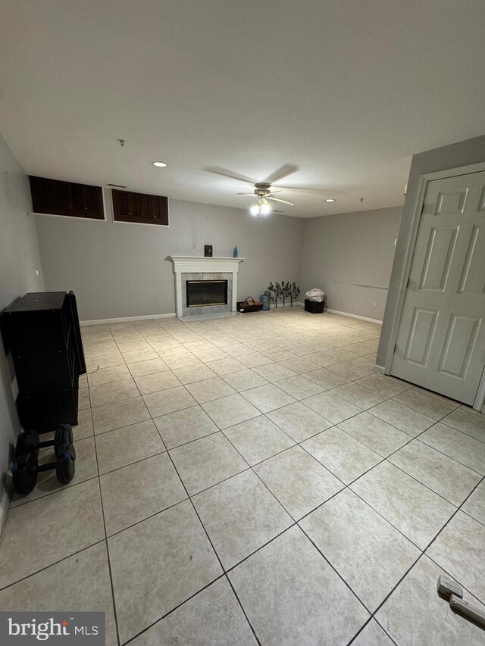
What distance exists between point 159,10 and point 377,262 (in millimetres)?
5474

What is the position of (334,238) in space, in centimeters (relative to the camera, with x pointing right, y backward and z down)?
(227, -630, -207)

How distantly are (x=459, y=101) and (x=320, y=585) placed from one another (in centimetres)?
291

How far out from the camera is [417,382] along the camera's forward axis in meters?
2.88

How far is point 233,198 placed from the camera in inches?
190

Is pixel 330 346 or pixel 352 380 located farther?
pixel 330 346

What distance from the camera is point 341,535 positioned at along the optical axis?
1.32 meters

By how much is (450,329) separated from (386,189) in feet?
8.17

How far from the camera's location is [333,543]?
128cm

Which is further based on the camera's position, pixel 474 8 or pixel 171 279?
pixel 171 279

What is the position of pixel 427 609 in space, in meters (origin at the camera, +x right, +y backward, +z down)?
(0.76, -1.05, 1.17)

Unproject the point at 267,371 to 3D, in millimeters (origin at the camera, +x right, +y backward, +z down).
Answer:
(302, -3141, 595)

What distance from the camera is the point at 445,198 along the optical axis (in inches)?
95.5

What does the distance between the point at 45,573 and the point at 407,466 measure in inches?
83.1

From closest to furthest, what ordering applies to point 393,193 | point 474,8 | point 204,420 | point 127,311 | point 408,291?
1. point 474,8
2. point 204,420
3. point 408,291
4. point 393,193
5. point 127,311

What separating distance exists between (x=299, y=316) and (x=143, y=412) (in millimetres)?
4609

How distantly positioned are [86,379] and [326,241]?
597 centimetres

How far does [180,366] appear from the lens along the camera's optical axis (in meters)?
3.23

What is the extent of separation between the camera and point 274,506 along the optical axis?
1.46 metres

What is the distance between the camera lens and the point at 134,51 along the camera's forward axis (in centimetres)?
140

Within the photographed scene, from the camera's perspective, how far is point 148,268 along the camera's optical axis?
5.15m

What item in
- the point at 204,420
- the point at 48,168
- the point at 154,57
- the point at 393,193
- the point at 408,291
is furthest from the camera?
the point at 393,193
